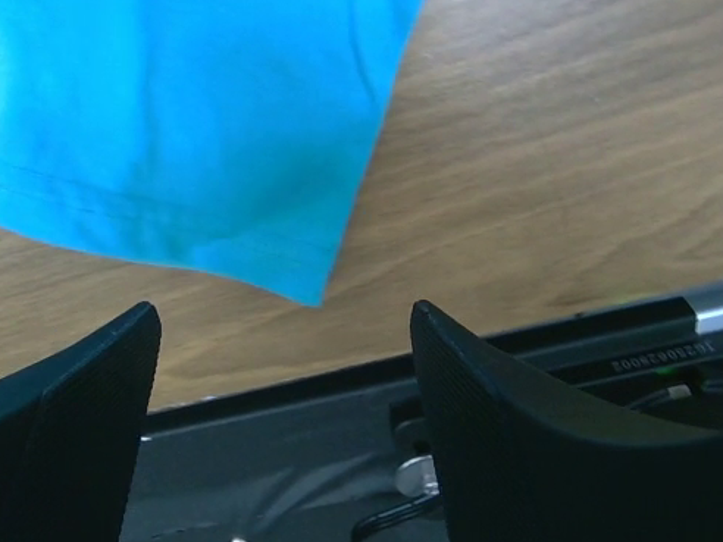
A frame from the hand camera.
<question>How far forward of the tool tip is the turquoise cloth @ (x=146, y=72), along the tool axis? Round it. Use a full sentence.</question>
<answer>Depth-wise, along the approach, the turquoise cloth lies in front of the fingers by 0.04 m.</answer>
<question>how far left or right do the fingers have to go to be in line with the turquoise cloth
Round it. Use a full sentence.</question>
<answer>I need to move sideways to line up with the turquoise cloth, and the move is 0.03 m left.</answer>
